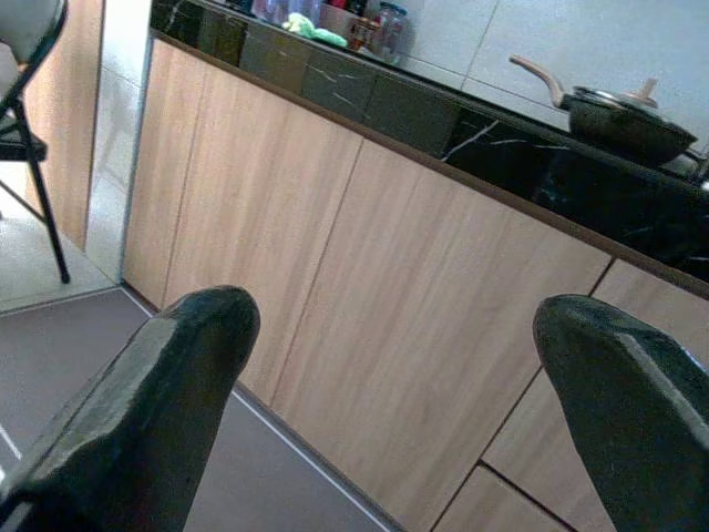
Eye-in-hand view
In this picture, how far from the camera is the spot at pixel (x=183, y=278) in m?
1.128 m.

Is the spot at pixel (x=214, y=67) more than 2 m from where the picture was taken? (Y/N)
N.

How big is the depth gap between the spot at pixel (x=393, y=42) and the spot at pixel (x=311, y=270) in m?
0.273 m.

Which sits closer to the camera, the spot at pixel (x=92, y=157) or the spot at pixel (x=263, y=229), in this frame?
The spot at pixel (x=263, y=229).

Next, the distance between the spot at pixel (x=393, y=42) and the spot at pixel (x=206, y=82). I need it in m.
0.501 m.

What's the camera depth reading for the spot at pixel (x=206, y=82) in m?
0.950 m.

